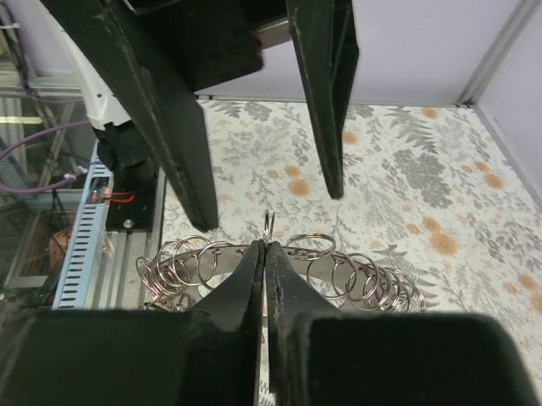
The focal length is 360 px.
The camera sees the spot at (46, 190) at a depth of 56.4 centimetres.
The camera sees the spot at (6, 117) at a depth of 69.2 centimetres.
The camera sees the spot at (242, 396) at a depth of 6.4 centimetres.
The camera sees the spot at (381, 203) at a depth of 65.0 centimetres.
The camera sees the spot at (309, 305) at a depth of 8.3 centimetres.
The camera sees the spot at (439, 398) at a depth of 3.0 centimetres.
